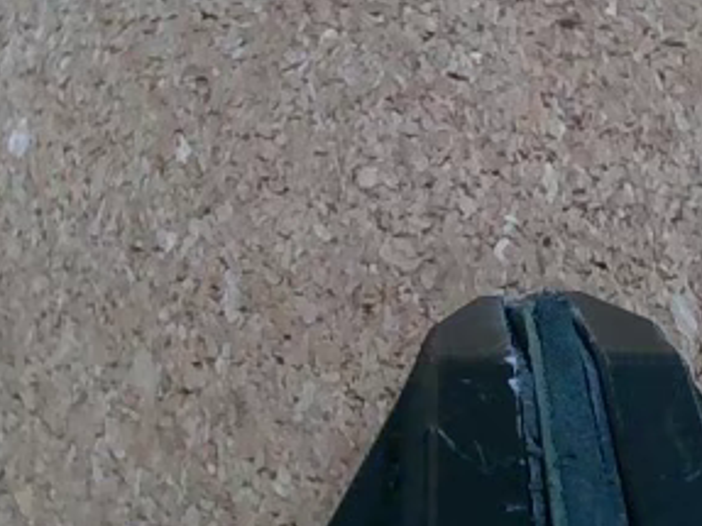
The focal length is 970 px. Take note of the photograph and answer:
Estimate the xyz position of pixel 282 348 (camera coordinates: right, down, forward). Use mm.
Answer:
(-8, 10, 111)

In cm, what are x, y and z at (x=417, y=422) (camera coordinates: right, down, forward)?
(0.5, 1.2, 7.5)

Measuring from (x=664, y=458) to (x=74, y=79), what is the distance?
0.312ft

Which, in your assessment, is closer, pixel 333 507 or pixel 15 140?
pixel 333 507

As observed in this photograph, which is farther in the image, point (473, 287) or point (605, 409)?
point (473, 287)

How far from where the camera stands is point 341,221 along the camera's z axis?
0.375 ft

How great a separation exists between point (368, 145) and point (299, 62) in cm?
1.6

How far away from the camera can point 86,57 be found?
0.132m

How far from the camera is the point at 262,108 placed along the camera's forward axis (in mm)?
122

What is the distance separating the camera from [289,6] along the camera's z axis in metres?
0.126

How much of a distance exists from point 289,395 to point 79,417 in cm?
2.6

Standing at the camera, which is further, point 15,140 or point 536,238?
point 15,140

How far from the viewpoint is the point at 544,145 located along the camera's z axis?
11.0 cm

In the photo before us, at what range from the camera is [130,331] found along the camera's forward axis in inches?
4.60

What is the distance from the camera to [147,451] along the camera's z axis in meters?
0.111

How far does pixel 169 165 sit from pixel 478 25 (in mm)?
42

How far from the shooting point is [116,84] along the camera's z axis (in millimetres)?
130

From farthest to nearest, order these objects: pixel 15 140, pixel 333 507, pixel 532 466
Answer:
1. pixel 15 140
2. pixel 333 507
3. pixel 532 466

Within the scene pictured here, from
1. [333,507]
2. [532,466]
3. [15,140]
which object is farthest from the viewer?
[15,140]

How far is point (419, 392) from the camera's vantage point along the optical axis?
0.259 feet

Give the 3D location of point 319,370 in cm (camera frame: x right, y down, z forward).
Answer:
(-0.3, 1.2, 10.9)

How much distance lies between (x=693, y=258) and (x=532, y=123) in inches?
0.96
